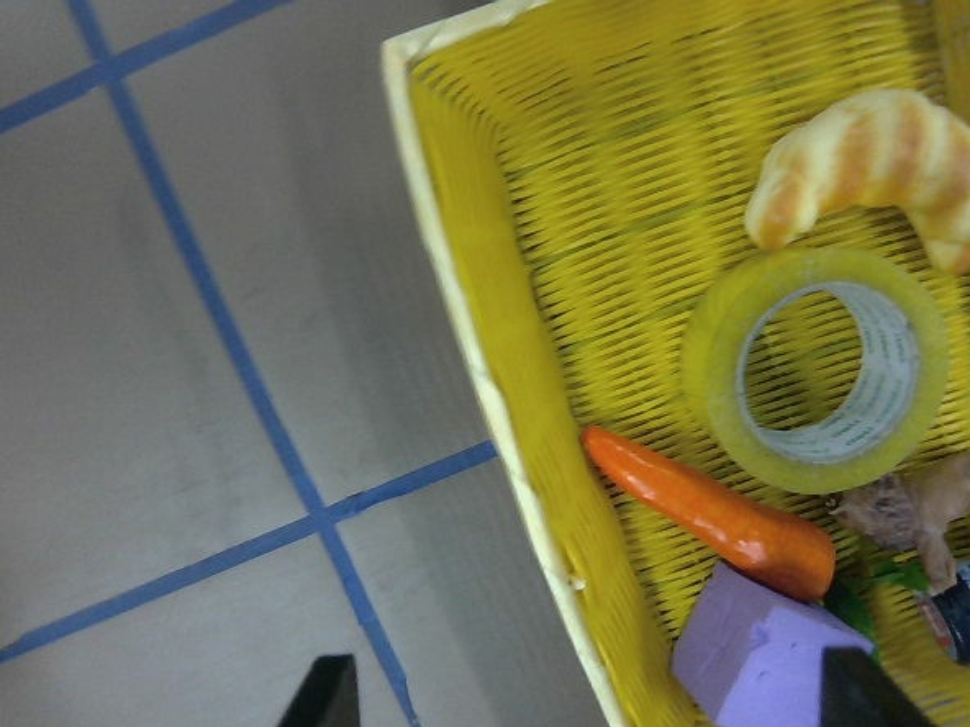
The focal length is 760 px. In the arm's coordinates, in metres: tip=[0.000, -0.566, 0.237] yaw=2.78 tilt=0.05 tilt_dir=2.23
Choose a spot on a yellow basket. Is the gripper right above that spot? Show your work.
Yellow basket: at (584, 139)
Spot straight below the gripper: (542, 476)
Error right in the picture ≈ 0.026 m
Error up in the picture ≈ 0.152 m
Picture right, in the arm's axes = (cos(yaw), sin(yaw)) = (cos(2.78), sin(2.78)) = (-0.935, 0.354)
Picture up, in the arm's axes = (-sin(yaw), cos(yaw)) = (-0.354, -0.935)
Move = error right × picture right + error up × picture up = 0.026 × (-0.935, 0.354) + 0.152 × (-0.354, -0.935) = (-0.078, -0.133) m
Target = tip + move = (0.000, -0.566) + (-0.078, -0.133) = (-0.078, -0.699) m
Length of the move = √((-0.078)² + (-0.133)²) = 0.154 m
Lined up (within 0.02 m)? 0.154 ≥ 0.02, so no
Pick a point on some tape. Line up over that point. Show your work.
Tape: at (836, 454)
Spot straight below the gripper: (542, 476)
Error right in the picture ≈ 0.136 m
Error up in the picture ≈ 0.003 m
Picture right, in the arm's axes = (cos(yaw), sin(yaw)) = (cos(2.78), sin(2.78)) = (-0.935, 0.354)
Picture up, in the arm's axes = (-sin(yaw), cos(yaw)) = (-0.354, -0.935)
Move = error right × picture right + error up × picture up = 0.136 × (-0.935, 0.354) + 0.003 × (-0.354, -0.935) = (-0.128, 0.045) m
Target = tip + move = (0.000, -0.566) + (-0.128, 0.045) = (-0.128, -0.521) m
Length of the move = √((-0.128)² + 0.045²) = 0.136 m
Already lined up (within 0.02 m)? 0.136 ≥ 0.02, so no
